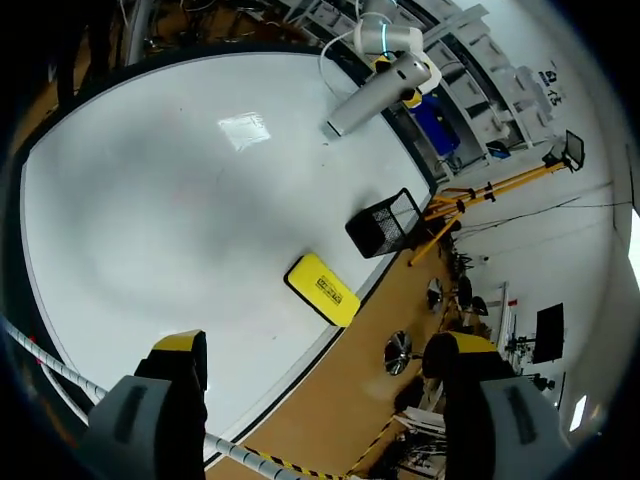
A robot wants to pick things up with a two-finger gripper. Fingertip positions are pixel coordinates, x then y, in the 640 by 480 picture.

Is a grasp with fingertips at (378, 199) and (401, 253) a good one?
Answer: Yes

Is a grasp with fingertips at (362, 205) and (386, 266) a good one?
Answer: No

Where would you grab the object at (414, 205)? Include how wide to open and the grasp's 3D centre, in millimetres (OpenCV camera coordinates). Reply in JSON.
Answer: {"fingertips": [[376, 200], [403, 250]], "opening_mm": 90, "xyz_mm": [100, -28, 310]}

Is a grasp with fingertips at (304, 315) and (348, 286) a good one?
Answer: Yes

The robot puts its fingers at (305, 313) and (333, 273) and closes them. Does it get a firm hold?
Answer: Yes

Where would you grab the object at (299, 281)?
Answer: [[313, 328], [347, 282]]

